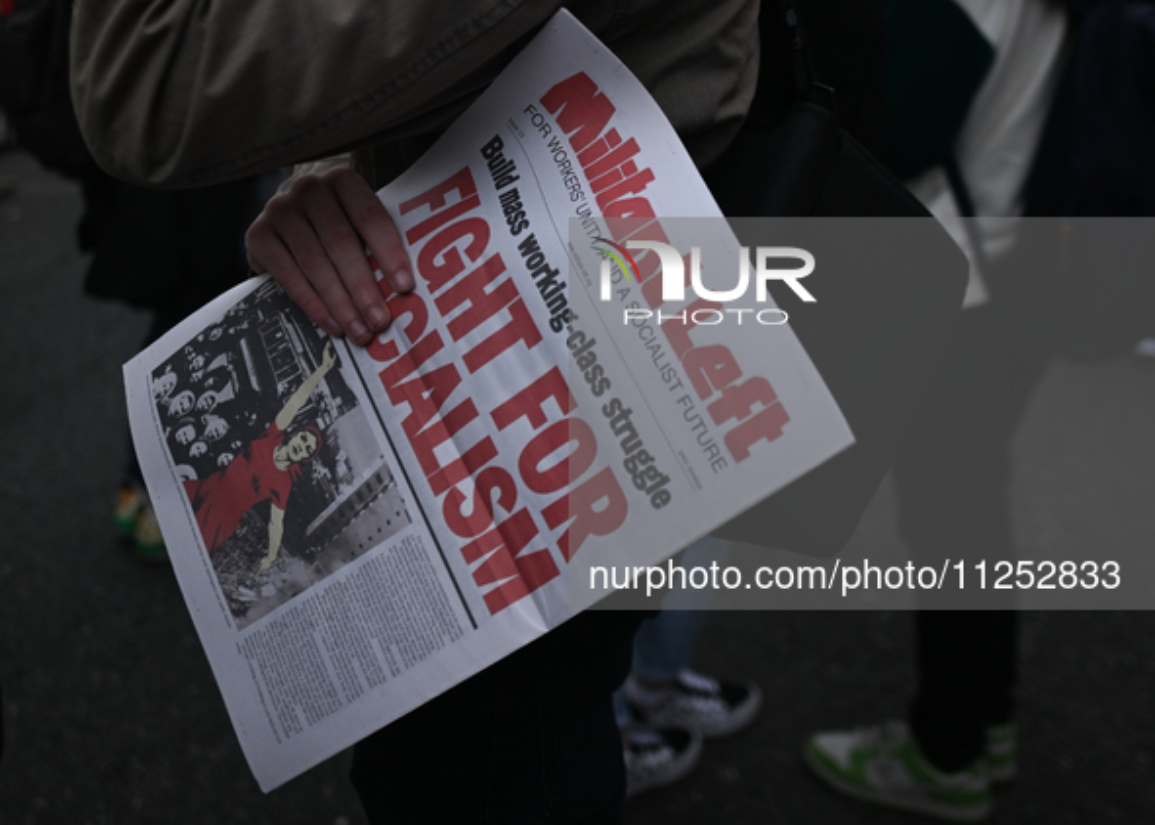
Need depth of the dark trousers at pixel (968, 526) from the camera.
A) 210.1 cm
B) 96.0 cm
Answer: A
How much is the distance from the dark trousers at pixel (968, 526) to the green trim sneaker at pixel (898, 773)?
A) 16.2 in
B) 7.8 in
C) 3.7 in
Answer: A
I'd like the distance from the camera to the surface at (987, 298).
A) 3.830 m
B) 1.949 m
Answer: B
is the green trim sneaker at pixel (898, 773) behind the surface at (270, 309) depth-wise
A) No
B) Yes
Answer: B
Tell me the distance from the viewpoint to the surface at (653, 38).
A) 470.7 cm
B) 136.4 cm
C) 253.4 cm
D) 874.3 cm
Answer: B
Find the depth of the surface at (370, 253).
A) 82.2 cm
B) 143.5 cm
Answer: B
